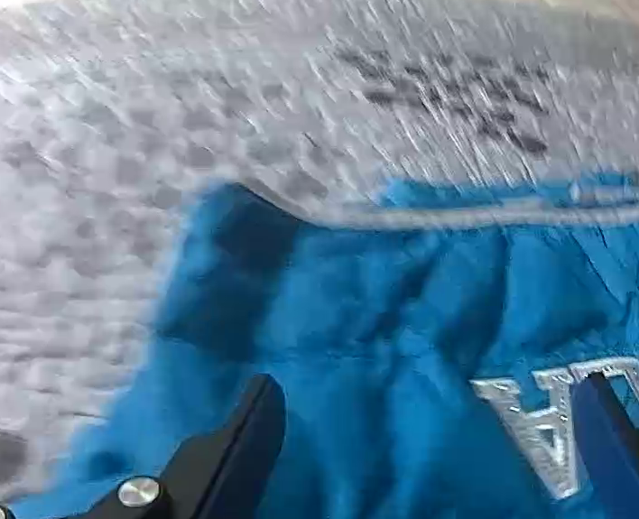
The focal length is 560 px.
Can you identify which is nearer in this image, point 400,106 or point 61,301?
point 61,301

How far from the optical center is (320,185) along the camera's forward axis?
0.32 meters

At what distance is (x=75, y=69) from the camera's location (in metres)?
0.39

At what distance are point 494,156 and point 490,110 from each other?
59 millimetres

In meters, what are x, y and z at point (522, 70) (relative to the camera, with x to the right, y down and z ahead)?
(0.176, -0.170, 0.450)

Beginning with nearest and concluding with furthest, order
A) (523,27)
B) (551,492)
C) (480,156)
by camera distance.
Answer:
(551,492)
(480,156)
(523,27)

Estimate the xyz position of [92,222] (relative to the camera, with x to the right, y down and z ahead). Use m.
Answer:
(-0.125, -0.019, 0.284)

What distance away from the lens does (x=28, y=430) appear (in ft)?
0.66

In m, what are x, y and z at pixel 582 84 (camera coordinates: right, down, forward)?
(0.239, -0.165, 0.453)

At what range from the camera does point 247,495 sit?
9.3 centimetres

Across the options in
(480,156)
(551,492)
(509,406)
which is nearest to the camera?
(551,492)

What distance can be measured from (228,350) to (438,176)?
201 mm

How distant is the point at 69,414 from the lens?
209 mm

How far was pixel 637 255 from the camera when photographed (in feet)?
0.82

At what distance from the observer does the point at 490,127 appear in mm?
380

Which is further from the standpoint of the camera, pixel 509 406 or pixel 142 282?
pixel 142 282

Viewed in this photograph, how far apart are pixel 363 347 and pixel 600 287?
11.6 centimetres

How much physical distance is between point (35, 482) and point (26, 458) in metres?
0.01

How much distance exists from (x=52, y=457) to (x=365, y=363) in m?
0.13

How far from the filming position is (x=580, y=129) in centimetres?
39.7

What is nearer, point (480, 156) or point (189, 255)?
point (189, 255)

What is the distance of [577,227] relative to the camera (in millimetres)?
258

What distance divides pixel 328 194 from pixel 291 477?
0.19 meters
